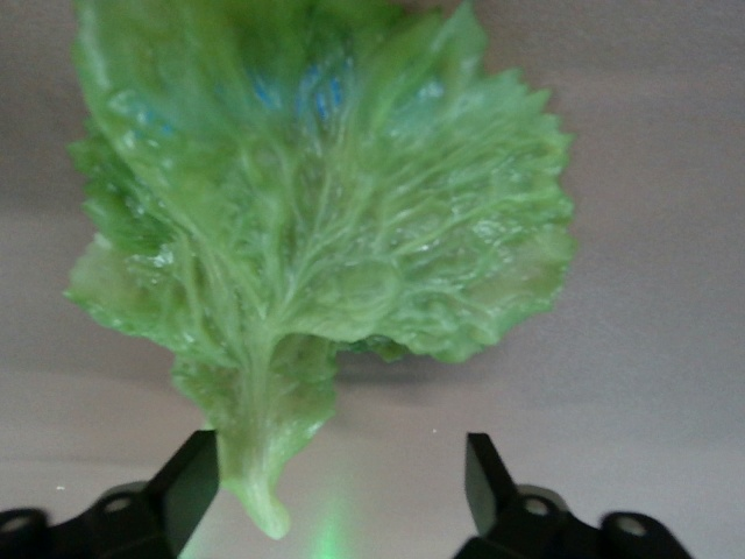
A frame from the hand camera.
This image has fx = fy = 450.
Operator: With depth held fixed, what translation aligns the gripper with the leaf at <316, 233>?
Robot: left: 0.002 m and up: 0.077 m
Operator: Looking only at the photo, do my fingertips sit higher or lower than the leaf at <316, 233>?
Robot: lower
